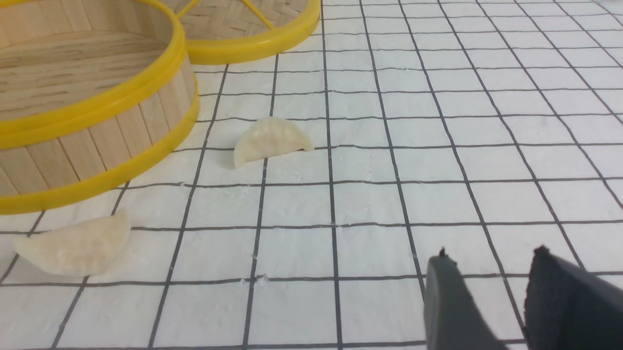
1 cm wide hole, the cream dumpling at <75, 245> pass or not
nope
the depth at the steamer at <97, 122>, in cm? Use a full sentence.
Measured from the camera, the steamer at <97, 122> is 27.7 cm away.
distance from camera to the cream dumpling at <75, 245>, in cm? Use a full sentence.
The distance from the camera to the cream dumpling at <75, 245> is 24.9 cm.
